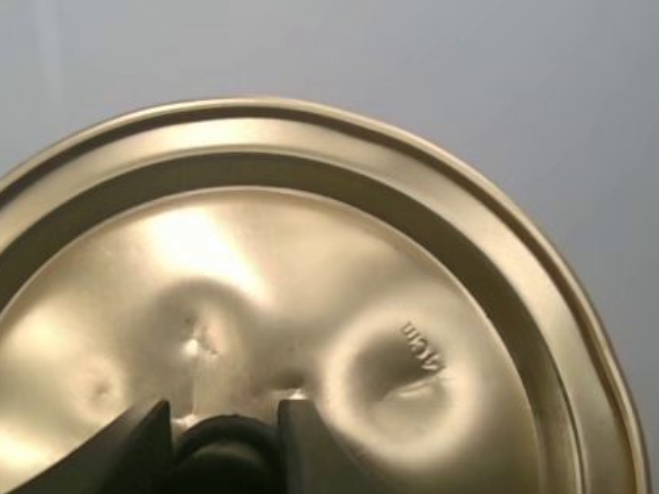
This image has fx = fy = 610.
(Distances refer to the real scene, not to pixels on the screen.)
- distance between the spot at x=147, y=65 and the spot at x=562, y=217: 296 millimetres
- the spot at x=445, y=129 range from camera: 413 millimetres
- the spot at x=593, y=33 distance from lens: 435 millimetres
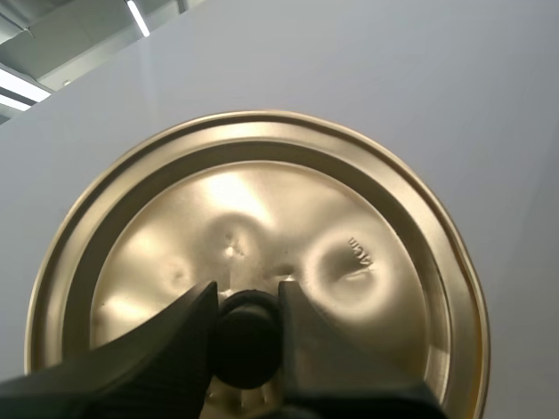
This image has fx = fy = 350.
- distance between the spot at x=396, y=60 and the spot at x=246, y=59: 175 millimetres
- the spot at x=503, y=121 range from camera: 426 millimetres
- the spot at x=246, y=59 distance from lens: 382 millimetres
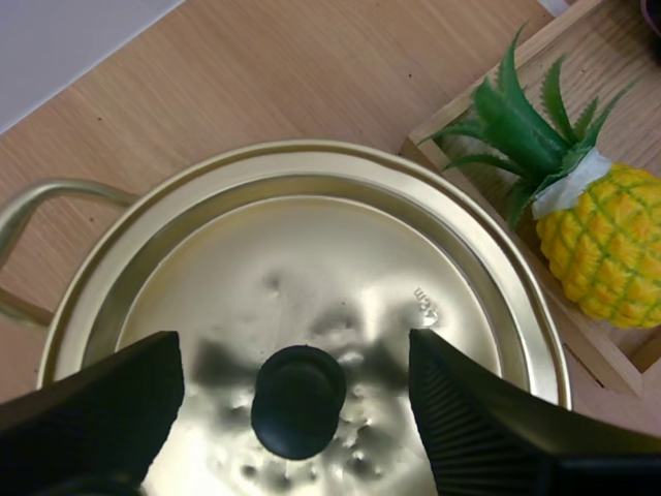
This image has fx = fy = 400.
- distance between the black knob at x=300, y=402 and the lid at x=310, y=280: 44 millimetres
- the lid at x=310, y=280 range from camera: 136 millimetres
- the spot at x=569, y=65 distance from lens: 216 millimetres
